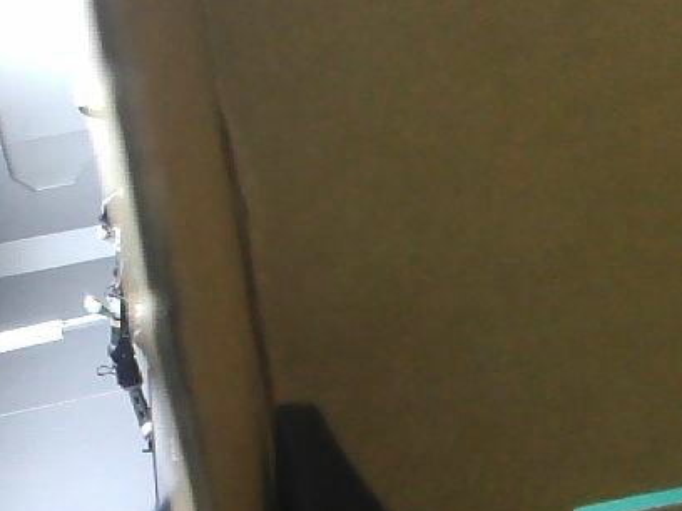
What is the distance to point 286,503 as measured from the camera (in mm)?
94

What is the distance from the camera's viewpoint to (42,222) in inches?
201.79

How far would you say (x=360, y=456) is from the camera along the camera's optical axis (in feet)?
0.562

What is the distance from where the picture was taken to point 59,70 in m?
5.196

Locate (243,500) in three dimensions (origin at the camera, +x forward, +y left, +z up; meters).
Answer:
(0.091, 0.011, -0.027)

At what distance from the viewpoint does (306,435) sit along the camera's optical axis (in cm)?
10.5

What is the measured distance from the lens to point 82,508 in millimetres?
3083

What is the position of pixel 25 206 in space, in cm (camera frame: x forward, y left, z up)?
(508.5, 199.4, 31.3)

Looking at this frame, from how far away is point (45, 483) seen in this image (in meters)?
3.188

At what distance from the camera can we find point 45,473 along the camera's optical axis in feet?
10.610

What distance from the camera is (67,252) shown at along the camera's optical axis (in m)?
5.127
